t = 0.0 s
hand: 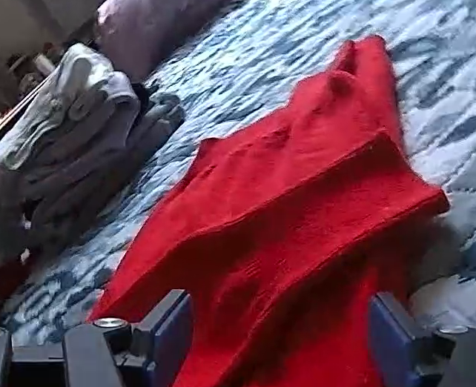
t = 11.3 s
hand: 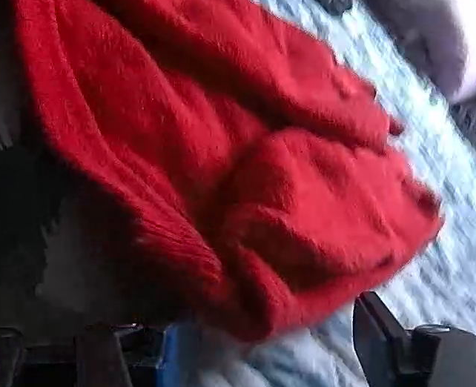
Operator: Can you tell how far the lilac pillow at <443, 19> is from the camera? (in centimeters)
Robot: approx. 132.4 centimeters
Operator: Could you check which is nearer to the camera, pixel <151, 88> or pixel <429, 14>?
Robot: pixel <151, 88>
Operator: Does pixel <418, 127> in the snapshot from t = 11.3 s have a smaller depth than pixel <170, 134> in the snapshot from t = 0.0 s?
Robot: no
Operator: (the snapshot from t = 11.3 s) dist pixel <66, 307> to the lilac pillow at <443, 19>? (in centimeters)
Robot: approx. 140.8 centimeters
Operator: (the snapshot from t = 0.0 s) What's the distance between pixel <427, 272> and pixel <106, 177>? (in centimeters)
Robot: approx. 50.4 centimeters
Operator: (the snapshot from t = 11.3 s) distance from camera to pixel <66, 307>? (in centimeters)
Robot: approx. 13.6 centimeters
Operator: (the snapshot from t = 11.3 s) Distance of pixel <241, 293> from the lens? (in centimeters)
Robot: approx. 15.6 centimeters
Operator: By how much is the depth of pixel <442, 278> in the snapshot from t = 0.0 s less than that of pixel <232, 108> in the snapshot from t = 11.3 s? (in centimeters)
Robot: 5.3 centimeters
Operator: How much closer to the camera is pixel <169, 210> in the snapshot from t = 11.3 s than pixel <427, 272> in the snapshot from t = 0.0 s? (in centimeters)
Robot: 3.4 centimeters
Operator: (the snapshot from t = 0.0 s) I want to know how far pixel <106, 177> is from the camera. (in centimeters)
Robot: approx. 64.3 centimeters
